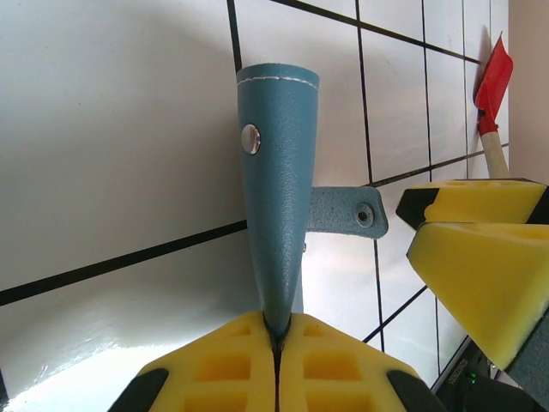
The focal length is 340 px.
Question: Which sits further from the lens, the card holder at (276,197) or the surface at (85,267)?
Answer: surface at (85,267)

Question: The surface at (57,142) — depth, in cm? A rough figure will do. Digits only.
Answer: 10

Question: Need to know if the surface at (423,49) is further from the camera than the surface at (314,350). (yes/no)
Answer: yes

